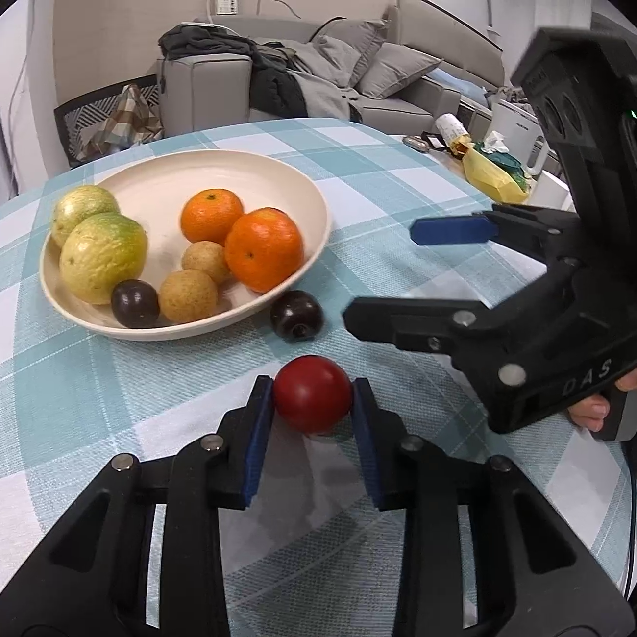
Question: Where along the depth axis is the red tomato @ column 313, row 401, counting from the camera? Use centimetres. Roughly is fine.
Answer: Roughly 11 centimetres from the viewpoint.

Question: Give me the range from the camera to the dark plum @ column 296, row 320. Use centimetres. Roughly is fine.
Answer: Its depth is about 14 centimetres.

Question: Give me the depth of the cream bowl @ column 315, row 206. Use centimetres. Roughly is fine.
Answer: Looks like 20 centimetres.

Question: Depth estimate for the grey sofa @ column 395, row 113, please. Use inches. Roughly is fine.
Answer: Roughly 42 inches from the viewpoint.

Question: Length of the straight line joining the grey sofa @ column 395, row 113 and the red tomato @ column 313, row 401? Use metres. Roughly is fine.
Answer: approx 1.33 metres

